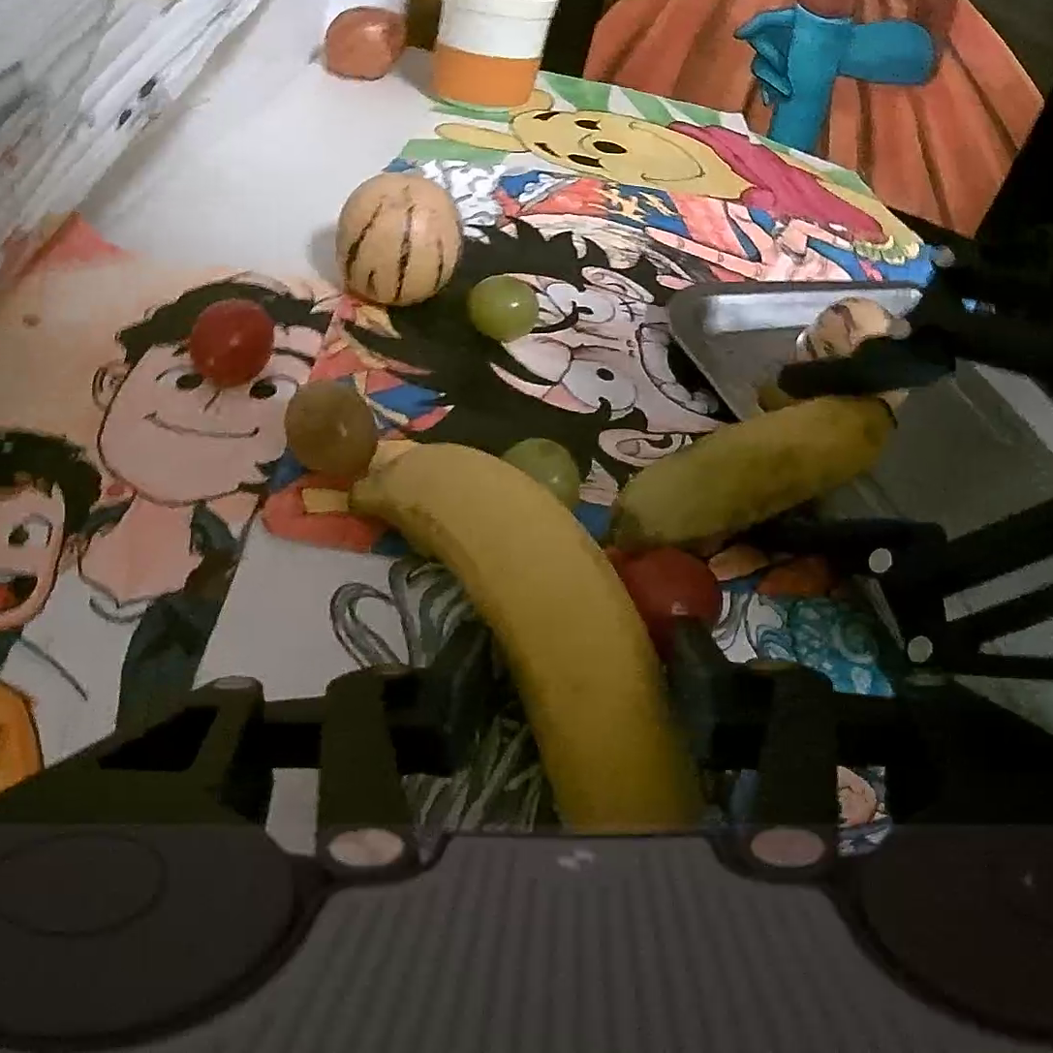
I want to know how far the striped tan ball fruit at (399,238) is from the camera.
25.3 cm.
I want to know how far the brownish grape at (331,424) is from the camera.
19.3 cm.
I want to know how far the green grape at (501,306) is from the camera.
26.5 cm.
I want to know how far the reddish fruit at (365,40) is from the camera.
45.7 cm.
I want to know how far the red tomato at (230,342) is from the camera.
21.1 cm.
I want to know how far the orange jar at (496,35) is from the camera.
43.9 cm.
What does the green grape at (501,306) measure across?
2.7 cm.
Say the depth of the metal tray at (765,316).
33.2 cm.
